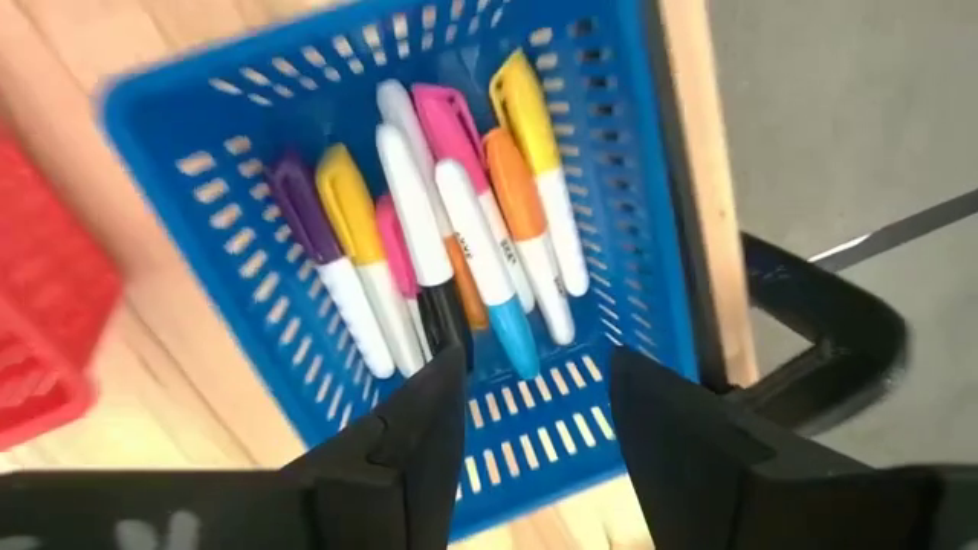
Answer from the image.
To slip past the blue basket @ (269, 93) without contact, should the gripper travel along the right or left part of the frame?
Right
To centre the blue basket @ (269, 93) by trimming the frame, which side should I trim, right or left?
Right
